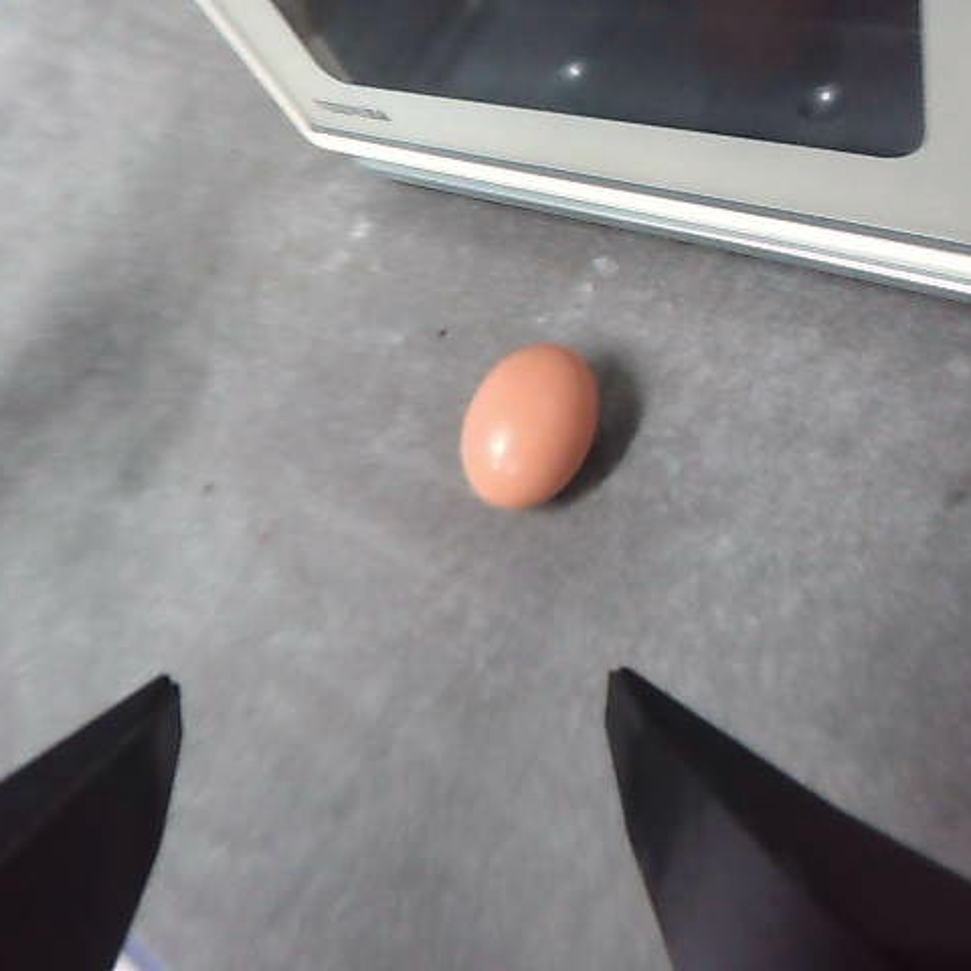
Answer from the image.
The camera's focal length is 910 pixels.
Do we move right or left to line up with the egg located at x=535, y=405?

Right

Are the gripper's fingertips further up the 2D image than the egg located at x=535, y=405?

No

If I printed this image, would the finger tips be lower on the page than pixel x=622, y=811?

No

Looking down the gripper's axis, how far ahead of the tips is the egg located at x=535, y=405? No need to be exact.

18 centimeters

